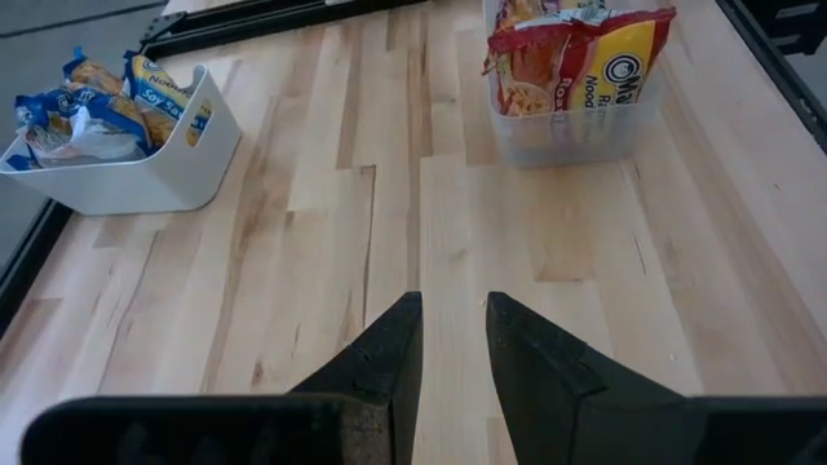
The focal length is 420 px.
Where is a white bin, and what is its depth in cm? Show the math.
Pixel: (171, 181)
Opposite edges: (48, 196), (235, 122)
Size in the image = sqrt((235 - 48)^2 + (196 - 122)^2) = 201 px
Real size: about 19.6 cm
Depth = focal length * real size / size in the image = 420 * 19.6 / 201 = 41.0 cm
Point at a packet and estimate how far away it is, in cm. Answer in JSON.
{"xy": [162, 98], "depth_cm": 39.3}
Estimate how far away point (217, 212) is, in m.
0.420
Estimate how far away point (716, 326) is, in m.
0.272
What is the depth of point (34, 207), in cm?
47.5
